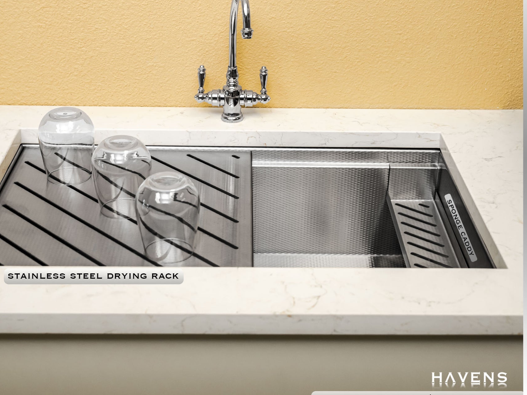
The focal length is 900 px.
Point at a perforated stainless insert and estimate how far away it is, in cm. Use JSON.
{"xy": [99, 236], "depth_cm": 139.7}
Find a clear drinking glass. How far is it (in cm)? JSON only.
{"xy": [168, 216], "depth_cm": 134.1}
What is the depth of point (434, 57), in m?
1.693
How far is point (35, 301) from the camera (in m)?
1.211
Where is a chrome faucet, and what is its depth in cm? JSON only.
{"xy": [231, 84], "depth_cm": 164.2}
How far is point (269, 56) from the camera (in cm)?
169.5
